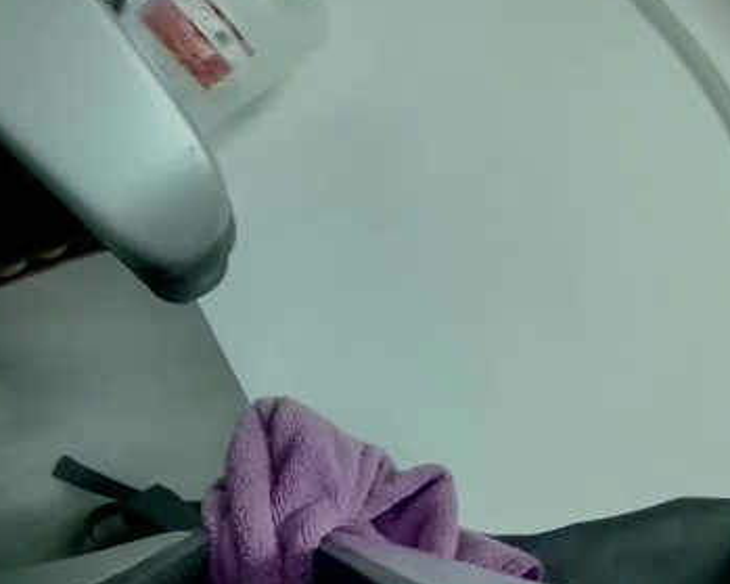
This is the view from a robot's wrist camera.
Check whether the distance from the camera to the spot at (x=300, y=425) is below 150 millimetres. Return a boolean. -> true
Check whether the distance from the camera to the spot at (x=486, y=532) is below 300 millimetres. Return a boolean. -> false
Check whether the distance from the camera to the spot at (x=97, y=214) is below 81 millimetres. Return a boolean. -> true
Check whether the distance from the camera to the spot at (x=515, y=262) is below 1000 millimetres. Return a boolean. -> true
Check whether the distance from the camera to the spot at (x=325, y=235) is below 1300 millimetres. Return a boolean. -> true
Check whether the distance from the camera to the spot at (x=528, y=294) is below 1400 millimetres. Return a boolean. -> true
